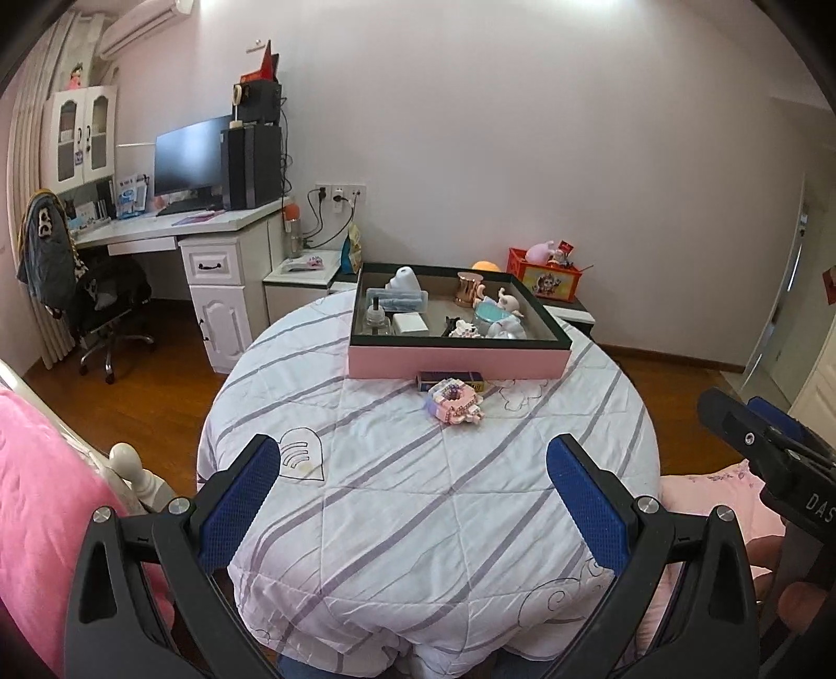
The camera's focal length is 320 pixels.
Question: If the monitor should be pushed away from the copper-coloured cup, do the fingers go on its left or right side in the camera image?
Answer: right

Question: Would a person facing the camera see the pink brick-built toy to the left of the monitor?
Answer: yes

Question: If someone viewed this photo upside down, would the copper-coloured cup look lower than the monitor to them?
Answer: no

